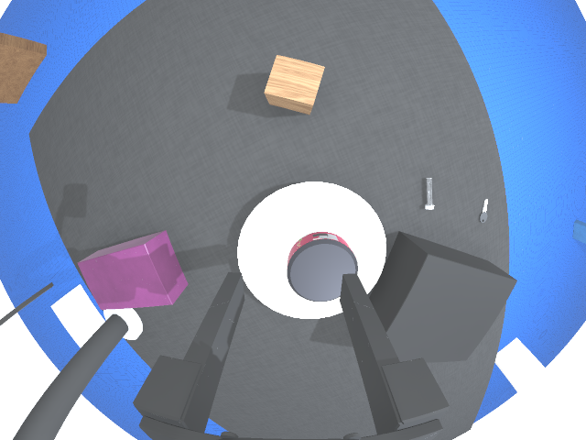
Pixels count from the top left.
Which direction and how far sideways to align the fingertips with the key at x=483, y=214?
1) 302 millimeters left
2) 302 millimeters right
2) 302 millimeters right
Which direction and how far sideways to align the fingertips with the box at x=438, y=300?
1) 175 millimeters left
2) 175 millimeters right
2) 175 millimeters right
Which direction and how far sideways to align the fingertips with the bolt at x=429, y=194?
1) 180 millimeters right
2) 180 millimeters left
1) 180 millimeters right
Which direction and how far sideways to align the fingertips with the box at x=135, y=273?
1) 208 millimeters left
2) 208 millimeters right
1) 208 millimeters left
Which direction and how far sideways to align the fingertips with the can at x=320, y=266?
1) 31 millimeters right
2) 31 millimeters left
1) 31 millimeters right
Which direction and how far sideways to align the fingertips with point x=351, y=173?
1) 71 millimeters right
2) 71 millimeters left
1) 71 millimeters right
